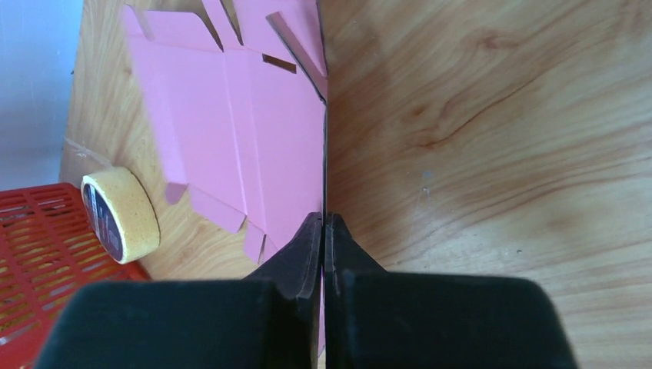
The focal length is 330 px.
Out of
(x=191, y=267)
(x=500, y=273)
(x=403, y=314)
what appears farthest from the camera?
(x=191, y=267)

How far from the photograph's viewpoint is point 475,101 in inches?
5.00

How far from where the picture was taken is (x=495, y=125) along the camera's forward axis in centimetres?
12.5

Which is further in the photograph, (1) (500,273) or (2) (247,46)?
(2) (247,46)

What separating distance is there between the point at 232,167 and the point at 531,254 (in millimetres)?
190

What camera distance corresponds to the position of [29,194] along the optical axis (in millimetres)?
479

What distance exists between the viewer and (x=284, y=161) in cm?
20.2

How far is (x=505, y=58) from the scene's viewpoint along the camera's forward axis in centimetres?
11.7

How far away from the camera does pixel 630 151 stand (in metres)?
0.103

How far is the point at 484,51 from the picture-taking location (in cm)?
12.0

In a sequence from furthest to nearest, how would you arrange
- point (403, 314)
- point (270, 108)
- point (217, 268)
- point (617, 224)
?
point (217, 268), point (270, 108), point (617, 224), point (403, 314)

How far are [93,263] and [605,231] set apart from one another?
0.520m

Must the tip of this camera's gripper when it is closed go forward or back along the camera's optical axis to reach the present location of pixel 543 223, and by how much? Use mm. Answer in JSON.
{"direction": "back", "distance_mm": 25}

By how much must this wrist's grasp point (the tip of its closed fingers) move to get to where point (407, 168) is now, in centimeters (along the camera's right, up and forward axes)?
(4.5, 2.4, 0.5)

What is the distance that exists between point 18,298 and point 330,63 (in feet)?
1.450

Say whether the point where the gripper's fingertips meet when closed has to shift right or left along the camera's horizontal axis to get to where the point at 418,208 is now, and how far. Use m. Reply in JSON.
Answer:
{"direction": "right", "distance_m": 0.052}

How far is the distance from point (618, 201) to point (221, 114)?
0.215m

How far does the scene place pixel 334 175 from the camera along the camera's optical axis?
18.4cm

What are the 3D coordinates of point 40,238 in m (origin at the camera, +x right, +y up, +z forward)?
(-0.373, -0.074, 0.431)

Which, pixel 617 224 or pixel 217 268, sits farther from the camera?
pixel 217 268

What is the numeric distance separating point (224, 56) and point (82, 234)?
1.334 feet

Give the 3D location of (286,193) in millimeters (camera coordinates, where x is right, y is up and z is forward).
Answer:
(-23, -7, 212)

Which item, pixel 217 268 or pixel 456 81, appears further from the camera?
pixel 217 268

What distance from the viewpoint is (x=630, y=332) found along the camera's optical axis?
11.8 cm

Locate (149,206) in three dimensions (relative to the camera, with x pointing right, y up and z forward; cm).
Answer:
(-19.0, -2.6, 36.1)

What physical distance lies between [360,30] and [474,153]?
2.88 inches

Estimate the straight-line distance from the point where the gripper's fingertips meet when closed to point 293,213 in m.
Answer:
0.065
